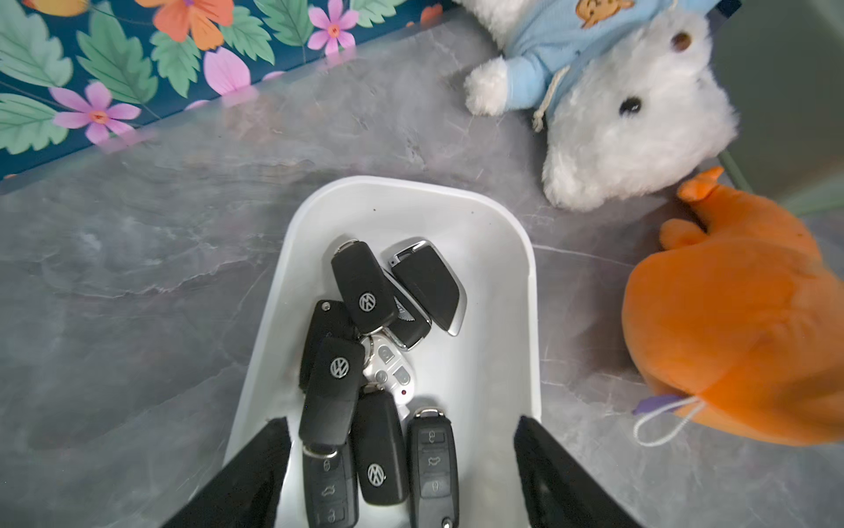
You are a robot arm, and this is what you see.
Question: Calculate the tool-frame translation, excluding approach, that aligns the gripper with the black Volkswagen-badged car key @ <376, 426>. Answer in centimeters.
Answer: Left: 2.1 cm, down: 9.1 cm.

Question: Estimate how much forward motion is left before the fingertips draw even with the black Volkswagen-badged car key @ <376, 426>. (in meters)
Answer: 0.069 m.

